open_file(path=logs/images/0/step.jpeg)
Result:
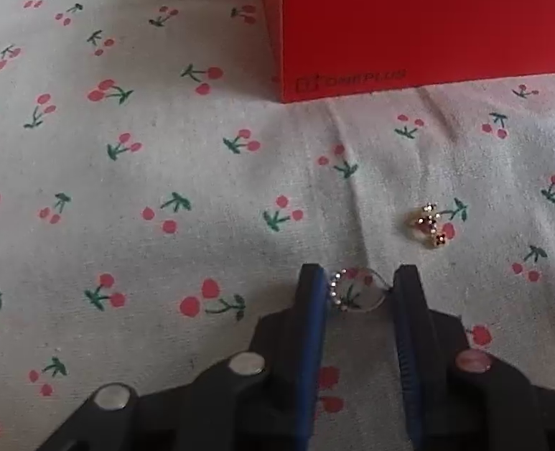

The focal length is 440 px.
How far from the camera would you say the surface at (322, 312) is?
The camera is 0.100 meters from the surface at (322, 312).

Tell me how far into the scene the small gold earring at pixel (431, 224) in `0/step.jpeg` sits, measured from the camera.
0.132 meters, roughly.

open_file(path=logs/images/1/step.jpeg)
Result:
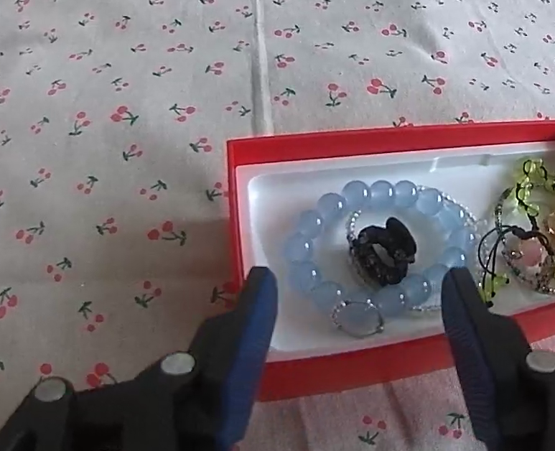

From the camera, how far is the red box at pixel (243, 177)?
Roughly 0.177 meters from the viewpoint.

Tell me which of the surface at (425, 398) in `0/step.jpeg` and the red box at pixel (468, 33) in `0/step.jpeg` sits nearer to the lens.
The surface at (425, 398) in `0/step.jpeg`, I think.

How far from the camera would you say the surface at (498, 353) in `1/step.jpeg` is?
0.076 meters from the camera.

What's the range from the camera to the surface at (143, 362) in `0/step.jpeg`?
Close to 0.117 meters.

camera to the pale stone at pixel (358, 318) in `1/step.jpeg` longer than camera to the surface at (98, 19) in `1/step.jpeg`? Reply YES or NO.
NO

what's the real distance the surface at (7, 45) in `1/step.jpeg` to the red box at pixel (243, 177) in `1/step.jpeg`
Looks like 0.264 meters.

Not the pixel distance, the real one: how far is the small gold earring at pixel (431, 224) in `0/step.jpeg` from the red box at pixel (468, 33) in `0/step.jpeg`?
My estimate is 0.067 meters.

